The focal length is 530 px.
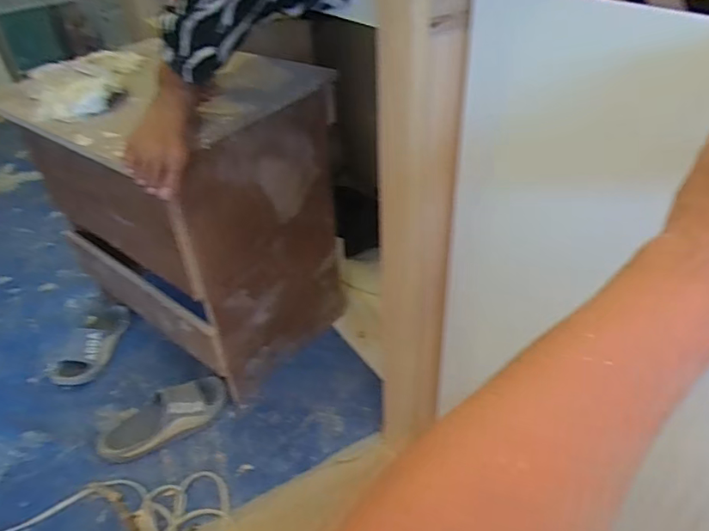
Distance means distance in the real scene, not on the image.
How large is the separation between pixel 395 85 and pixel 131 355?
100.6cm

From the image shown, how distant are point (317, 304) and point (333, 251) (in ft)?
0.432

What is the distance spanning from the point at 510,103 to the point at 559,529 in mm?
492

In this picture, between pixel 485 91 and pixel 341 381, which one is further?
pixel 341 381

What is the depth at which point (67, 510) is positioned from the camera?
3.083 feet

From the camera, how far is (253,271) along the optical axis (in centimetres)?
103.7

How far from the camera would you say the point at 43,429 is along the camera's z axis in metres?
1.105

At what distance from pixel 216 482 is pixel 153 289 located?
18.30 inches

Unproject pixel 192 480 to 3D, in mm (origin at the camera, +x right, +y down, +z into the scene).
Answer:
(-313, 416, 992)

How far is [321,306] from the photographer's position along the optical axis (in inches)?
50.07

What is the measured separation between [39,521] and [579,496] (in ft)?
3.382

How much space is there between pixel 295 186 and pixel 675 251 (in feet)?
2.596

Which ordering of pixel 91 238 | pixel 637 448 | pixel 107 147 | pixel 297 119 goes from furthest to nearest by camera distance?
1. pixel 91 238
2. pixel 297 119
3. pixel 107 147
4. pixel 637 448

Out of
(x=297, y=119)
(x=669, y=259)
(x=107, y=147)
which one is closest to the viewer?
(x=669, y=259)

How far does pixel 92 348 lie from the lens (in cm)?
124.4

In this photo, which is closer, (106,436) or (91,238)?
(106,436)

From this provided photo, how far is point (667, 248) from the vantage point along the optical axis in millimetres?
301

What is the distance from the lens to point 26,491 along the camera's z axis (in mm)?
984

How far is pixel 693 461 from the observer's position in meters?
0.524

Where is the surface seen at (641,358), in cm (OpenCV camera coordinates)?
(13.6, 4.5, 26.0)

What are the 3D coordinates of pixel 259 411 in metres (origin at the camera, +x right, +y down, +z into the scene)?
(-0.208, 0.318, 1.128)

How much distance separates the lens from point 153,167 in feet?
2.509
